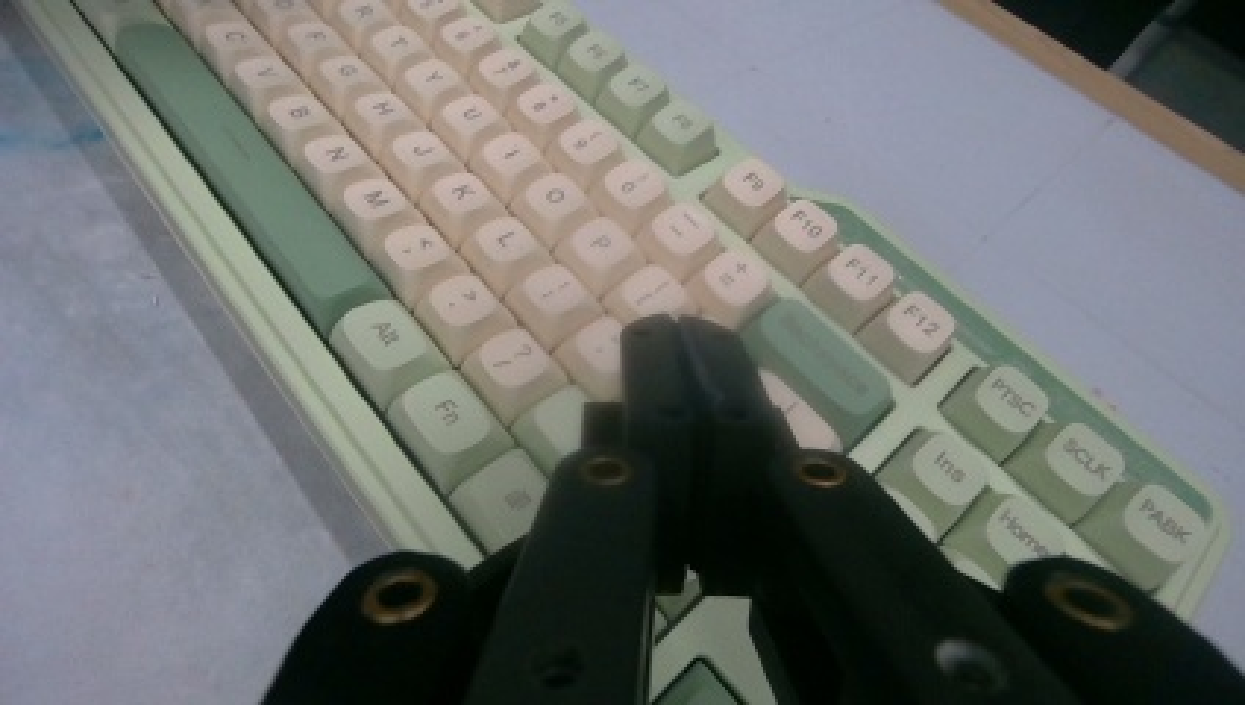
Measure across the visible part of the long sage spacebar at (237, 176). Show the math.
Actual size ≈ 1.7 cm
Edges: (217, 193), (272, 149)
Size in pixels = sqrt((272 - 217)^2 + (193 - 149)^2) = 70 px
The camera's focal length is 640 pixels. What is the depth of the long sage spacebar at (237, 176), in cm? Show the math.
Distance = focal length * actual size / size in pixels = 640 * 1.7 / 70 = 15.5 cm
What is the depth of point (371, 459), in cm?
13.0
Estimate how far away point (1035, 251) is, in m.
0.243
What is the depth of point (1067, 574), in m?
0.061
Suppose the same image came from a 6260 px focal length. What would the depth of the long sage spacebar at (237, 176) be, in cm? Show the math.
Distance = focal length * actual size / size in pixels = 6260 * 1.7 / 70 = 152.0 cm
